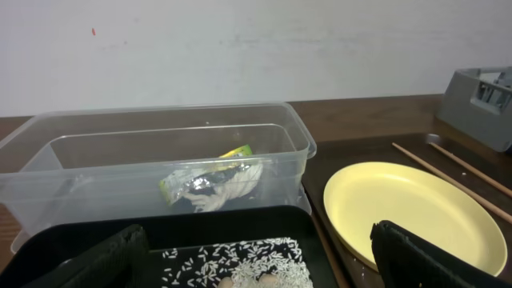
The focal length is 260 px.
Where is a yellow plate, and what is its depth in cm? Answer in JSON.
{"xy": [378, 191], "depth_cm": 34.8}
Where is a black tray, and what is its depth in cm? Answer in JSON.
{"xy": [186, 232], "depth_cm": 26.4}
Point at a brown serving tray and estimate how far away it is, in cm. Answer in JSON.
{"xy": [340, 153], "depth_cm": 42.7}
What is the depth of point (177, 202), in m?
0.259
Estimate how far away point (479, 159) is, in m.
0.404
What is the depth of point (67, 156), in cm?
33.5
